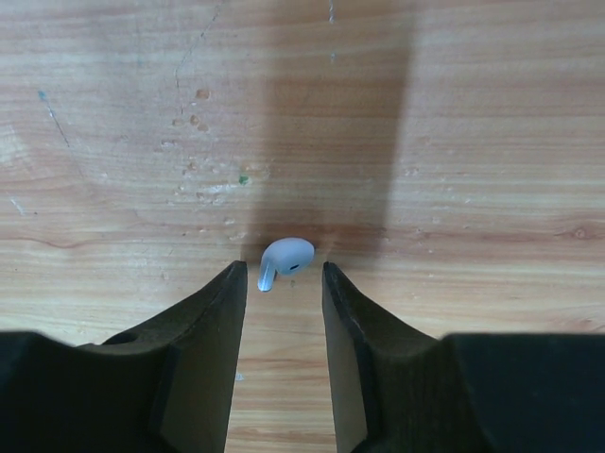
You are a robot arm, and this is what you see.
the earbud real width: 0.016 m.
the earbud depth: 0.144 m.
